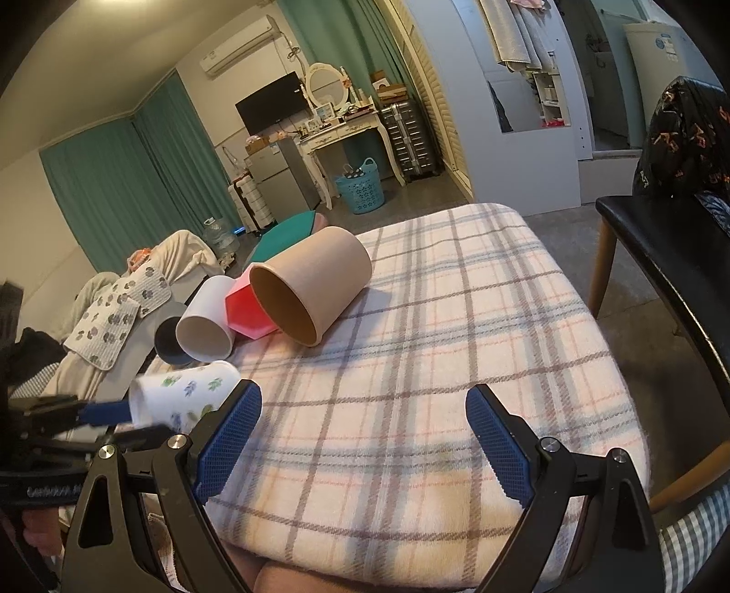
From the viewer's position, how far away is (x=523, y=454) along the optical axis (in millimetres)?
65

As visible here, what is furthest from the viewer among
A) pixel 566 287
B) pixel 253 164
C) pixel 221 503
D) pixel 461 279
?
pixel 253 164

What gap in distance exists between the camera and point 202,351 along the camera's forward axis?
0.295m

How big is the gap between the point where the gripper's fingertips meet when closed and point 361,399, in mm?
65

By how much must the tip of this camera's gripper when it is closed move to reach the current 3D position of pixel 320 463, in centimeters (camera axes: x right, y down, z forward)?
(-2.9, 6.3, 3.0)

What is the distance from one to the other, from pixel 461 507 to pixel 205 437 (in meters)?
0.121

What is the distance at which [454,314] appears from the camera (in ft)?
0.703

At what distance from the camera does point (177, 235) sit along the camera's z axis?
56.41 inches

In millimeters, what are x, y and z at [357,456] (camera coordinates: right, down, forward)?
(-4, 91, 154)

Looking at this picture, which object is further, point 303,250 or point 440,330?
point 303,250

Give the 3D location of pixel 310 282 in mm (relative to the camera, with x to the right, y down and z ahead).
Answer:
(-42, -19, 213)

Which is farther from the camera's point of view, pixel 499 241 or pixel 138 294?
pixel 138 294

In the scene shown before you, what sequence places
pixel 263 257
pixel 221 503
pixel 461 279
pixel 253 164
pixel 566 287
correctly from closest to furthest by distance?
1. pixel 221 503
2. pixel 566 287
3. pixel 461 279
4. pixel 263 257
5. pixel 253 164

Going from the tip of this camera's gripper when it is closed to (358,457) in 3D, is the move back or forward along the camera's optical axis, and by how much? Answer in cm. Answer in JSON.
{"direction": "forward", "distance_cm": 2.4}

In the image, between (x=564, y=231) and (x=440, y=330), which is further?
(x=564, y=231)

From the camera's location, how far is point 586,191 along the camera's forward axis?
1045mm

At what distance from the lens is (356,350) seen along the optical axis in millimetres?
228

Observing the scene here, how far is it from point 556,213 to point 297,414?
4.951 feet

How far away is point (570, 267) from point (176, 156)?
4051mm

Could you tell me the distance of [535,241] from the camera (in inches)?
9.40

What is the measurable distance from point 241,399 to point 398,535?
0.343ft

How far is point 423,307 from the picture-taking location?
23.5 centimetres

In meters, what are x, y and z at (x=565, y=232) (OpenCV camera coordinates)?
(0.917, -0.340, 1.011)

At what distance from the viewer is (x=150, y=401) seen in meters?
0.128

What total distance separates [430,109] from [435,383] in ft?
7.246

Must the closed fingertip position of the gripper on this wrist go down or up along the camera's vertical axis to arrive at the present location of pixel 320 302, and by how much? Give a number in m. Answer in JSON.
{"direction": "up", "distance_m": 0.040}

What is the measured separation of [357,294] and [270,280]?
8.8cm
